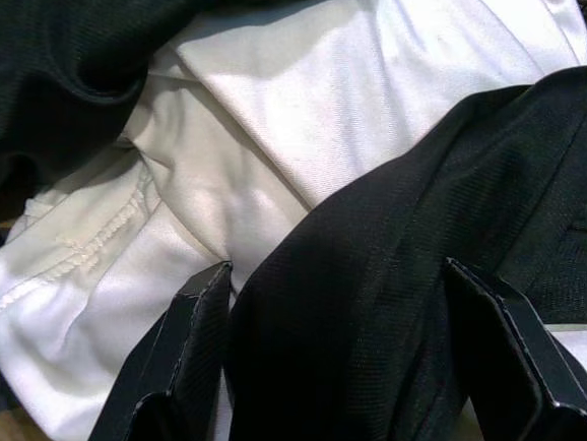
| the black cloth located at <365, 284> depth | 9 centimeters |
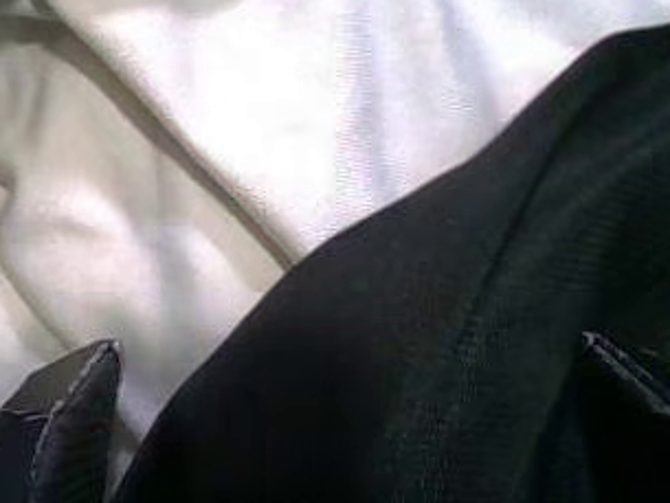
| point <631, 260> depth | 11 centimeters |
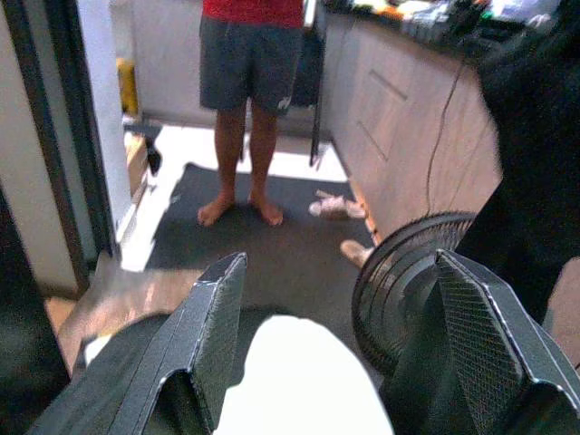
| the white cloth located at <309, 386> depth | 33 centimeters |
